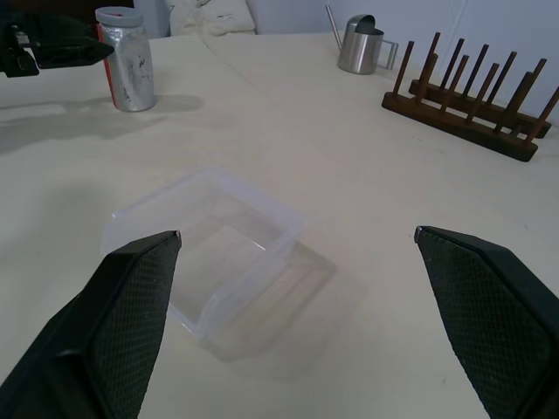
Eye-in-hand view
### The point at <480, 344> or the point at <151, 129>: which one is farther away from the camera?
The point at <151, 129> lies farther out.

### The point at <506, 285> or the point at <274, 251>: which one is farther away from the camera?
The point at <274, 251> lies farther out.

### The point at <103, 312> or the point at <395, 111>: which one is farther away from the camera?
The point at <395, 111> lies farther out.

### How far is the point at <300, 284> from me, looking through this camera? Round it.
26cm, roughly.

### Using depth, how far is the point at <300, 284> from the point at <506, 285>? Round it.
I'd say 20cm.

